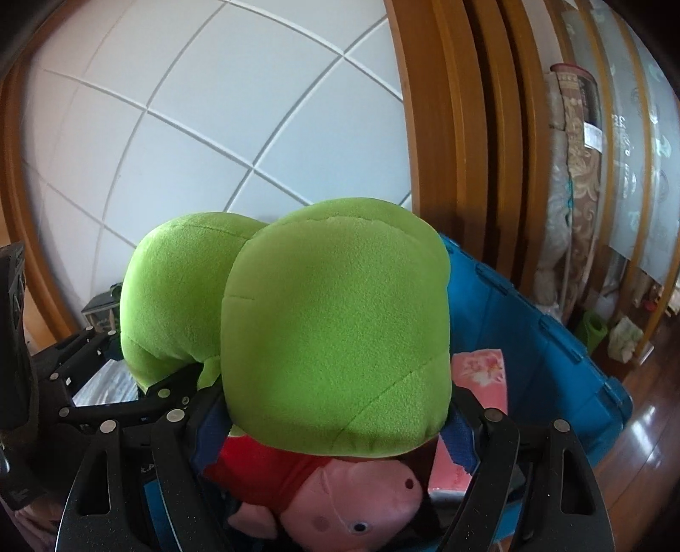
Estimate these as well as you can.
| which nearer the crate at (548, 365) or the point at (258, 194) | crate at (548, 365) |
| sensor-to-pink packet at (480, 370) distance (inches) | 6.4 |
| distance between the point at (344, 291) and the red dress at (265, 468) (inches) | 6.0 |
| distant one of the red dress at (265, 468), the point at (187, 365) | red dress at (265, 468) |
